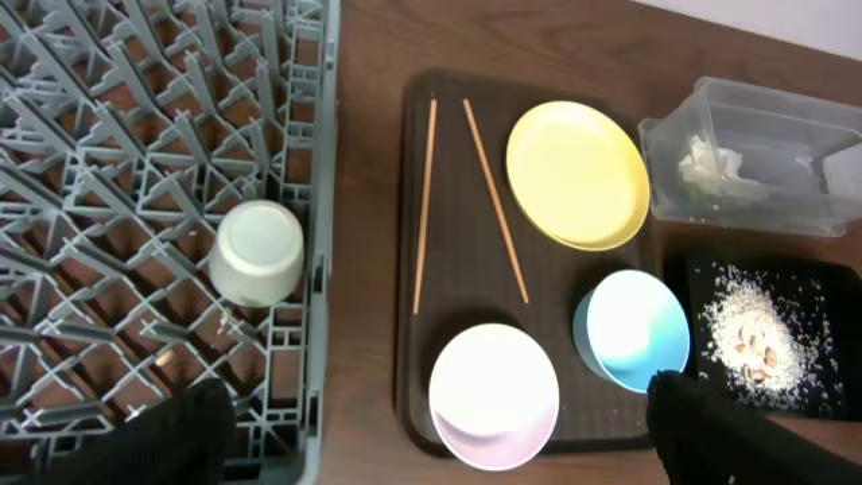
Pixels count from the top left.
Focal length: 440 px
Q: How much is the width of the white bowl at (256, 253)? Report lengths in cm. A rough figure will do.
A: Around 6 centimetres, I'd say.
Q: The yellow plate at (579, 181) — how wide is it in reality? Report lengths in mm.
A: Probably around 187 millimetres.
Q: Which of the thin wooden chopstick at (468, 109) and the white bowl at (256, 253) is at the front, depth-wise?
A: The nearer one is the white bowl.
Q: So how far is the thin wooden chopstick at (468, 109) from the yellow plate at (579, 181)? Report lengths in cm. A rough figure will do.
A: Roughly 16 centimetres in a straight line.
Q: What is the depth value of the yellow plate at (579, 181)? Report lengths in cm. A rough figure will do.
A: Depth: 52 centimetres.
